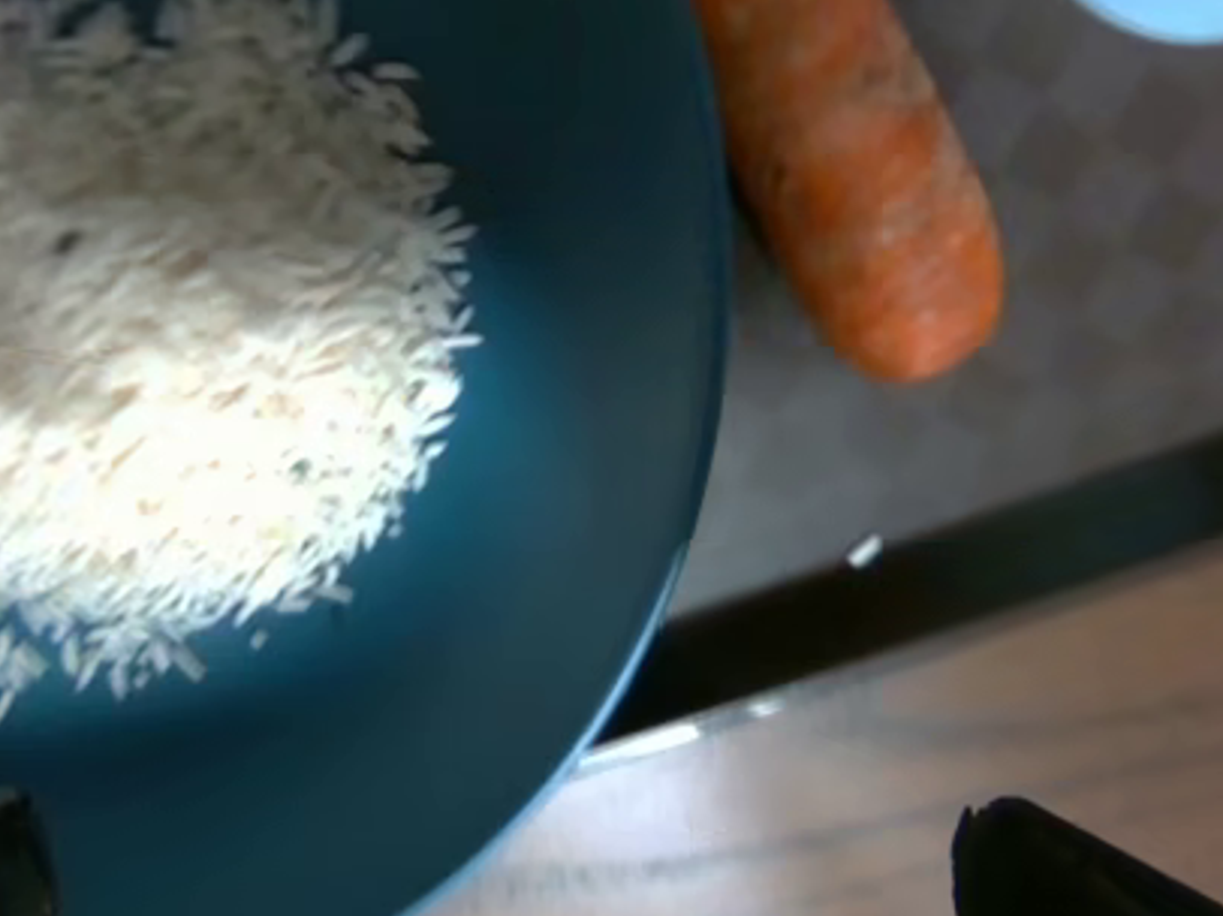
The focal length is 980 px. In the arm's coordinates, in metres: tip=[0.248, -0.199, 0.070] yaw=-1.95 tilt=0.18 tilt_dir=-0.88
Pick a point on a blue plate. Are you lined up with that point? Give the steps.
Blue plate: at (272, 799)
Spot straight below the gripper: (469, 623)
Gap right in the image ≈ -0.032 m
Gap up in the image ≈ -0.032 m
Image right, in the arm's axes = (cos(yaw), sin(yaw)) = (cos(-1.95), sin(-1.95)) = (-0.370, -0.929)
Image up, in the arm's axes = (-sin(yaw), cos(yaw)) = (0.929, -0.370)
Move = gap right × image right + gap up × image up = -0.032 × (-0.370, -0.929) + (-0.032) × (0.929, -0.370) = (-0.018, 0.042) m
New position = tip + move = (0.248, -0.199) + (-0.018, 0.042) = (0.230, -0.157) m
Length of the move = √((-0.018)² + 0.042²) = 0.046 m
Lined up (within 0.02 m)? 0.046 ≥ 0.02, so no
